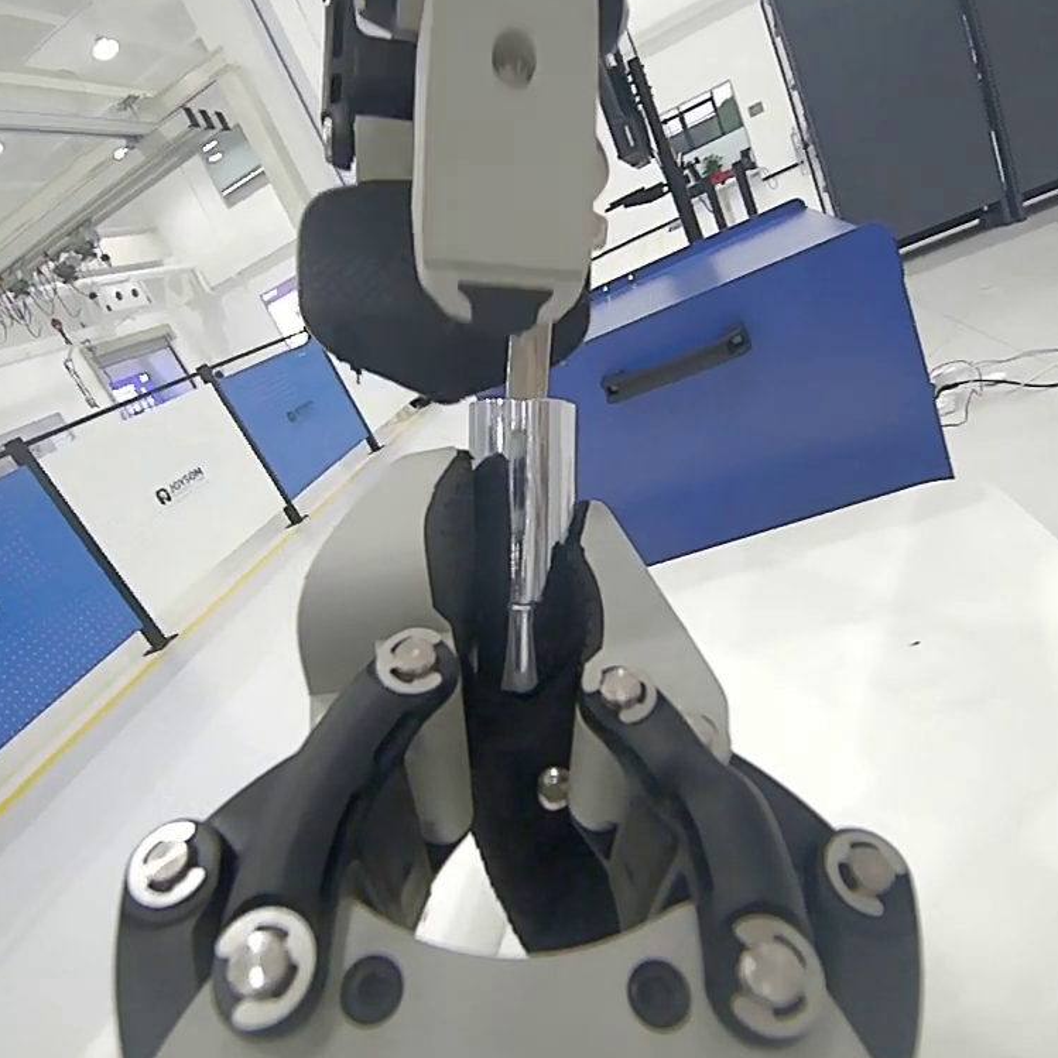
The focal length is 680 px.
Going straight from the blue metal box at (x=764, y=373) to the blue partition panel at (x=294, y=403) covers 189.8in.
